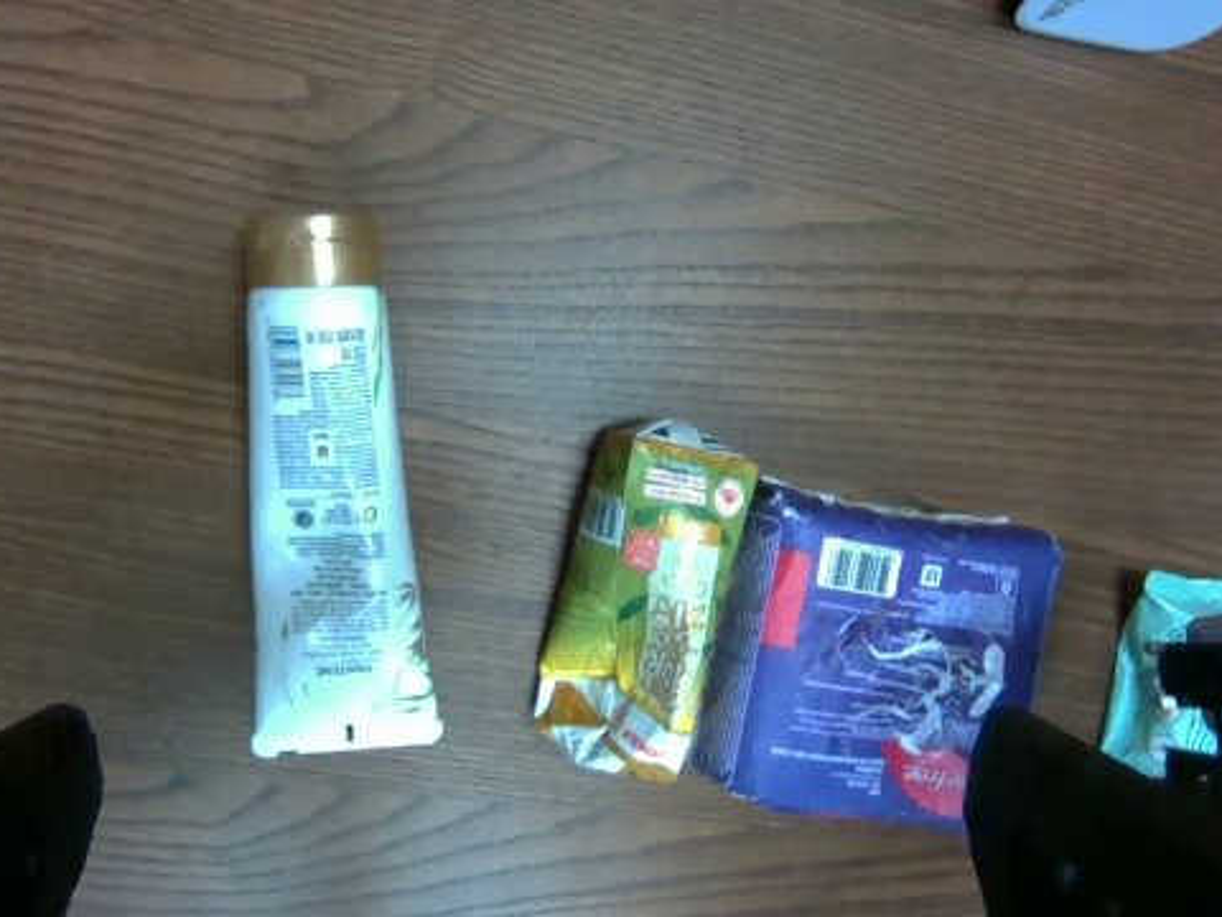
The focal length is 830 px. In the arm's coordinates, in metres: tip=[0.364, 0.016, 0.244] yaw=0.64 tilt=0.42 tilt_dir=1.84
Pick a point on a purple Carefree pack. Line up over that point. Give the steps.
Purple Carefree pack: at (889, 599)
Where the gripper would land: (415, 499)
Error right in the image ~ 0.179 m
Error up in the image ~ -0.033 m
Image right, in the arm's axes = (cos(yaw), sin(yaw)) = (cos(0.64), sin(0.64)) = (0.802, 0.597)
Image up, in the arm's axes = (-sin(yaw), cos(yaw)) = (-0.597, 0.802)
Move = error right * image right + error up * image up = 0.179 * (0.802, 0.597) + (-0.033) * (-0.597, 0.802) = (0.163, 0.080) m
New position = tip + move = (0.364, 0.016) + (0.163, 0.080) = (0.527, 0.096) m
Distance to move = sqrt(0.163**2 + 0.080**2) = 0.182 m
Already lined up (within 0.02 m)? 0.182 >= 0.02, so no
